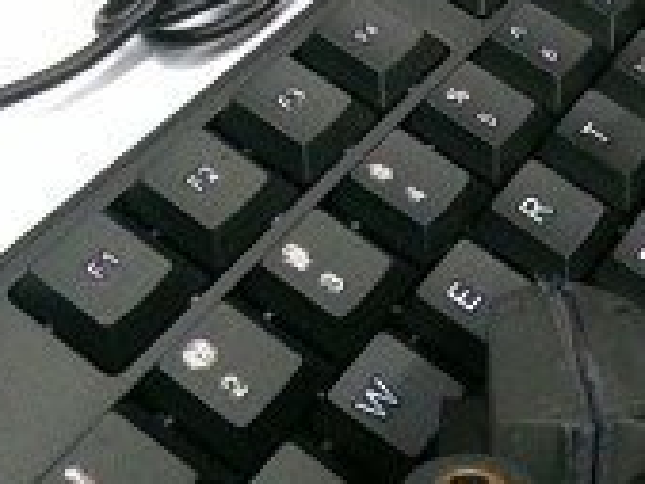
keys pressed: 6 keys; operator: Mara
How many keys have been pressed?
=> 6 keys have been pressed.
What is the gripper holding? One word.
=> Nothing
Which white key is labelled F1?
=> The F1 key is black, not white.
How far away from the viewer does pixel column 486, row 24 sit?
=> approx. 14.6 centimeters
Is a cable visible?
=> Yes, a coiled cable is visible at the top left.
